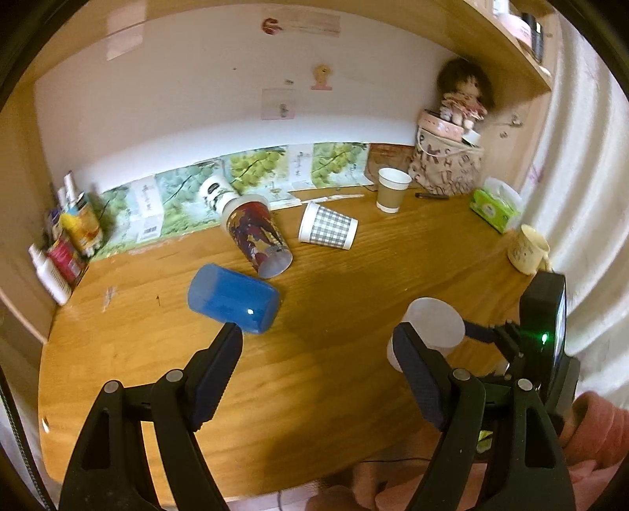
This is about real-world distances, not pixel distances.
How far is it from pixel (335,111) over to pixel (384,170)? A rough figure will do. Write numbers in words. one hundred seventy-seven millimetres
Between pixel (338,469) and pixel (244,346), what's the distance? A rough figure will do. Write numbers in words. one hundred eighty-two millimetres
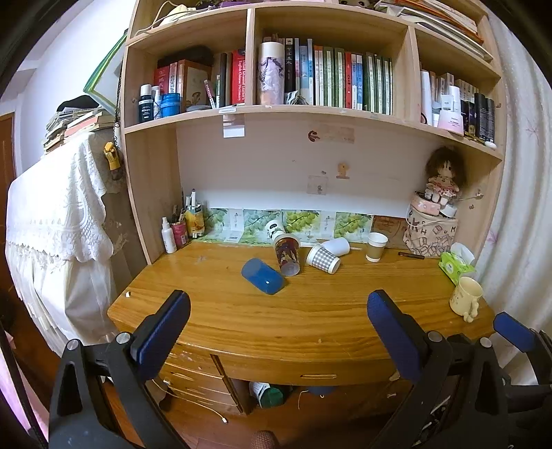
How far is it from pixel (98,230) over to pixel (395,172)? A rough figure will do. Write numbers in words. one thousand sixteen millimetres
Between pixel (346,393) and pixel (230,295), what's the distance? A rough figure will do. Write numbers in words. eight hundred sixty-two millimetres
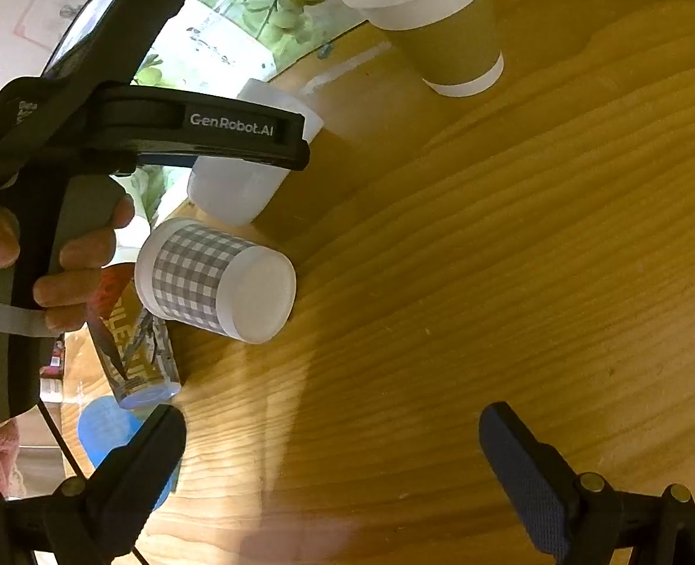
How far is it from pixel (601,121) over to pixel (564,138)? A rough figure will do. Write numbers in words. twenty-five millimetres
Between pixel (156,511) and pixel (596,303), what's the distance? A rough figure will do. Write numbers in words. three hundred eighty millimetres
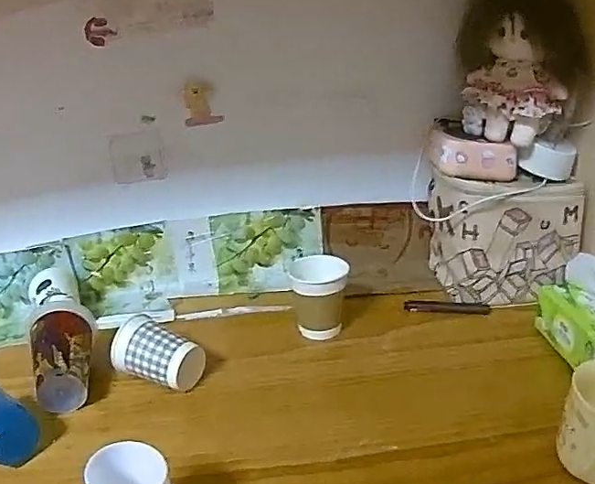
How far is it from pixel (13,460) over to pixel (317,446)? A rough figure will do. Write numbers in words. two hundred ninety-eight millimetres
Between pixel (390,336) and pixel (150,420), what's the distance? A rough figure will do. Write numbers in words. three hundred millimetres
